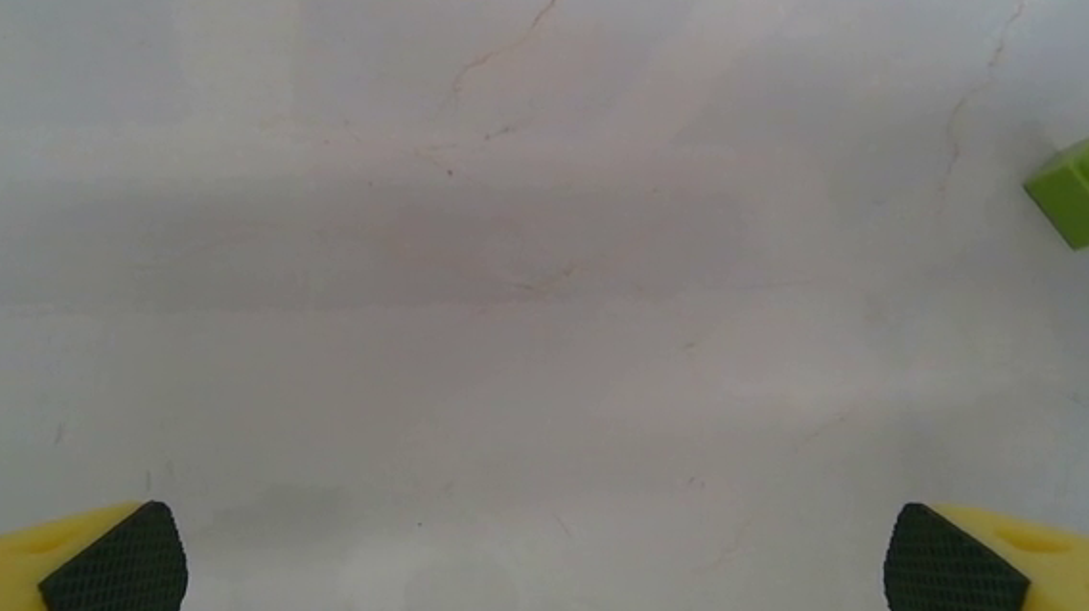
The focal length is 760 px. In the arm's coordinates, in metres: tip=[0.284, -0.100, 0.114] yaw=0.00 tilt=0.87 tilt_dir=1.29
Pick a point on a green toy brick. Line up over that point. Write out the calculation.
Green toy brick: at (1082, 190)
Spot straight below the gripper: (410, 549)
Error right in the picture ≈ 0.234 m
Error up in the picture ≈ 0.120 m
Picture right, in the arm's axes = (cos(yaw), sin(yaw)) = (cos(0.00), sin(0.00)) = (1.000, 0.000)
Picture up, in the arm's axes = (-sin(yaw), cos(yaw)) = (0.000, 1.000)
Move = error right · picture right + error up · picture up = 0.234 · (1.000, 0.000) + 0.120 · (0.000, 1.000) = (0.234, 0.120) m
Target = tip + move = (0.284, -0.100) + (0.234, 0.120) = (0.518, 0.020) m
Length of the move = √(0.234² + 0.120²) = 0.263 m
Lined up to begin with (within 0.02 m)? 0.263 ≥ 0.02, so no
